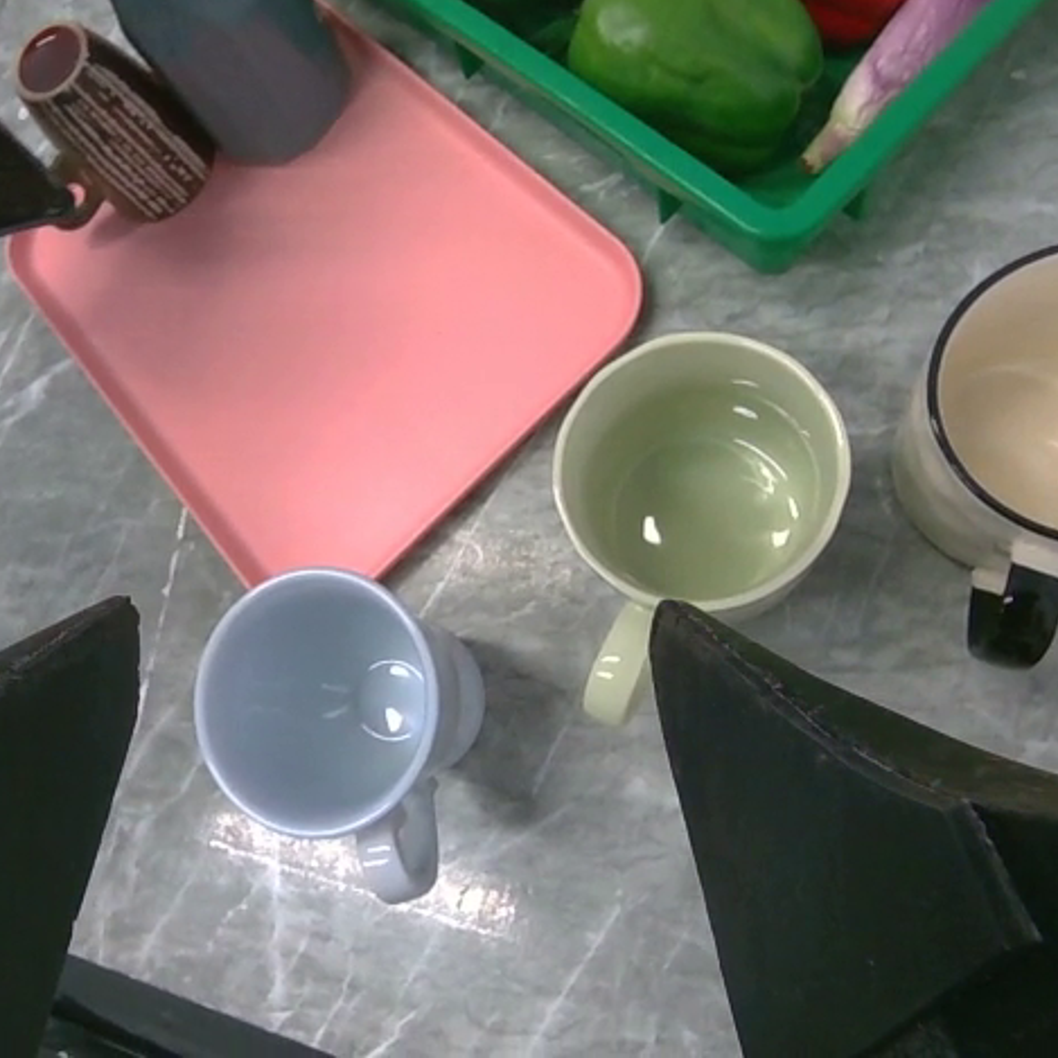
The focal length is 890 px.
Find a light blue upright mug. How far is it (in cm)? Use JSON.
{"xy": [321, 698], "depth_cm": 34.5}
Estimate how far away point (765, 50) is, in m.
0.323
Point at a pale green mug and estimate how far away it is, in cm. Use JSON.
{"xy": [702, 474], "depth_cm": 34.9}
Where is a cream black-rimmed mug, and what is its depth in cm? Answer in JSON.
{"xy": [1041, 416], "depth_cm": 31.4}
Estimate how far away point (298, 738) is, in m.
0.322
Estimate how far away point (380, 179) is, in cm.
43.0
